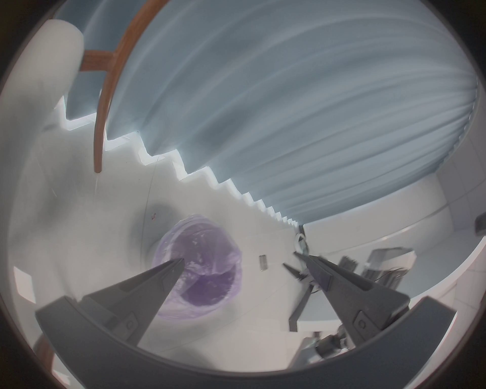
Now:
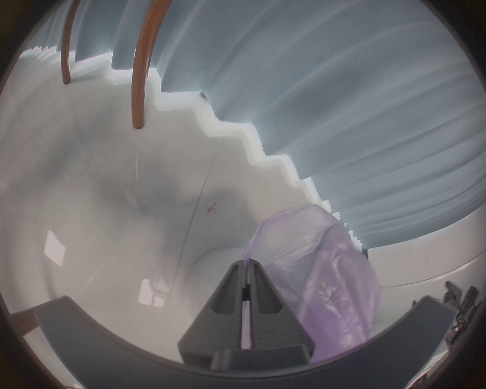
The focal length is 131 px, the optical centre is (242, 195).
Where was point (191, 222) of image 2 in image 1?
[143, 228]
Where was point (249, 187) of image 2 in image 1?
[177, 198]
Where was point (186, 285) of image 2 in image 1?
[147, 264]
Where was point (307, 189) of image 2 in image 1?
[229, 187]
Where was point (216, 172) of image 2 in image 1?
[153, 193]
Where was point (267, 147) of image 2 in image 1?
[188, 167]
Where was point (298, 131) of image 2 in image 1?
[208, 154]
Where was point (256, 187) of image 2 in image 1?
[182, 197]
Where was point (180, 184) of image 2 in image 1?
[132, 206]
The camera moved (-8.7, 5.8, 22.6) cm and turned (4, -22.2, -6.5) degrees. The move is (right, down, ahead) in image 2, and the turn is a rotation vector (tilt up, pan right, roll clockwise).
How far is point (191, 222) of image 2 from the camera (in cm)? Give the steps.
Same point in image 1: (143, 228)
Lens distortion: too large to triangulate
Depth ~ 26.0 cm
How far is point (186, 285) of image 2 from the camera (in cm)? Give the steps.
Same point in image 1: (147, 264)
Lens distortion: too large to triangulate
Depth ~ 21.3 cm
